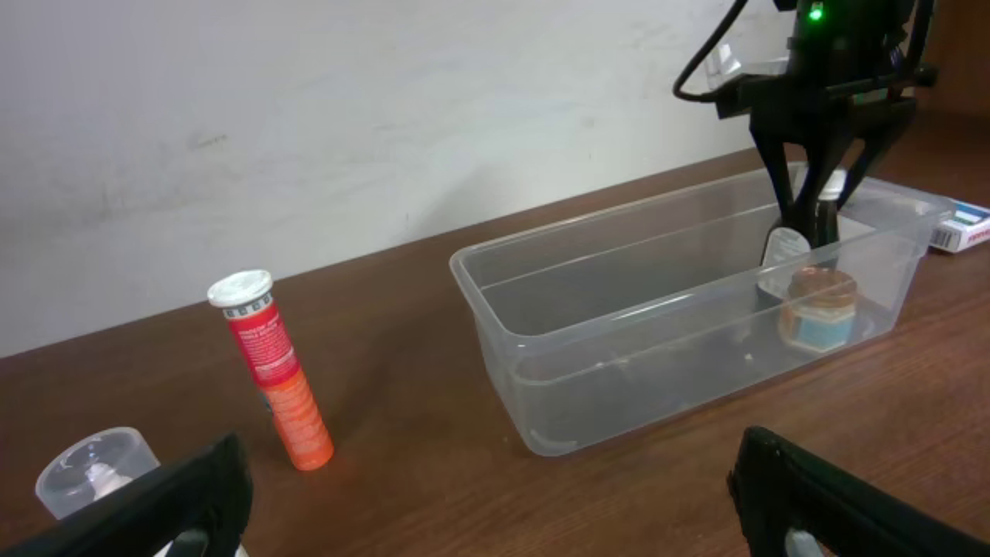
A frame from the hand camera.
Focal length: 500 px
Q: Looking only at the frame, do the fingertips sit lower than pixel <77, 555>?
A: No.
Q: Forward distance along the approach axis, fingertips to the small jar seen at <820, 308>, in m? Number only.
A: 0.220
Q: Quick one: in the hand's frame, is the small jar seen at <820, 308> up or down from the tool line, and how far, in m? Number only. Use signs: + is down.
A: 0.091
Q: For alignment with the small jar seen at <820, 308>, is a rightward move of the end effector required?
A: Yes.
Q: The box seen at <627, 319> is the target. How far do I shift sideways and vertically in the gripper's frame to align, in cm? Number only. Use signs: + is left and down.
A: [-7.1, 6.7]
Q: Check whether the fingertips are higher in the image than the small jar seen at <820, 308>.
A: No.
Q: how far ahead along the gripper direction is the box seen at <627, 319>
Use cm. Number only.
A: 16.5
